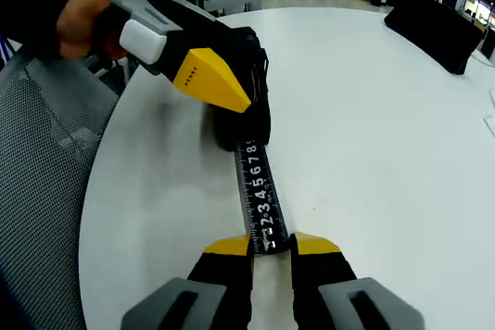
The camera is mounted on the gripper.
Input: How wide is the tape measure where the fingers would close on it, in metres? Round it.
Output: 0.02 metres
